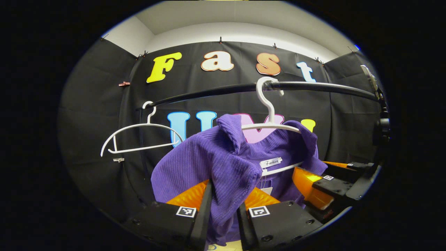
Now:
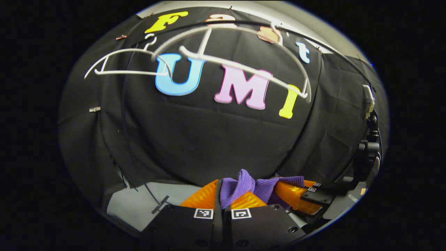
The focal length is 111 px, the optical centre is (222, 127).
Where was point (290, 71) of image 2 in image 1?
[300, 104]
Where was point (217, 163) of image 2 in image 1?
hidden
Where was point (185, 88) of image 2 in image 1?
hidden
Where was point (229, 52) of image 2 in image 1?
[234, 104]
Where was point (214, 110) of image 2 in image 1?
hidden
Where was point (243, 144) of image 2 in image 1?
hidden
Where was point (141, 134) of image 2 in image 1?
hidden
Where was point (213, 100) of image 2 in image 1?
hidden
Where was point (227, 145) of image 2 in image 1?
hidden
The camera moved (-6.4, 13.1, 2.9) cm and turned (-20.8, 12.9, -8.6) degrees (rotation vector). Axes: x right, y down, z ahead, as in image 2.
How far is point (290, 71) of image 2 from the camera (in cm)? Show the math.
In image 1: (300, 104)
Lens distortion: too large to triangulate
Estimated depth ≈ 63.3 cm
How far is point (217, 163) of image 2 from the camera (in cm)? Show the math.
In image 1: hidden, so can't triangulate
Estimated depth ≈ 83.8 cm
